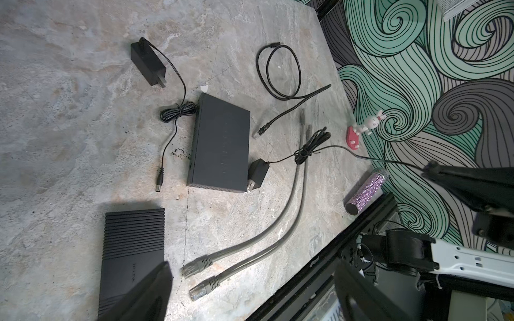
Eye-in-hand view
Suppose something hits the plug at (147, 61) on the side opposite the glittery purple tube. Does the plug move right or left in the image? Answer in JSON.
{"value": "right"}
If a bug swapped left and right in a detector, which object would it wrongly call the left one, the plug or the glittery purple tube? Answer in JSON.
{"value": "the glittery purple tube"}
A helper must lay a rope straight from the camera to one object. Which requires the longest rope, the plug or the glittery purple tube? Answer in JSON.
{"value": "the glittery purple tube"}
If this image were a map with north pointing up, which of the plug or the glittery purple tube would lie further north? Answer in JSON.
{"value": "the plug"}
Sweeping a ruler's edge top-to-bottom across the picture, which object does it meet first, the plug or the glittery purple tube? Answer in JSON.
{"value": "the plug"}
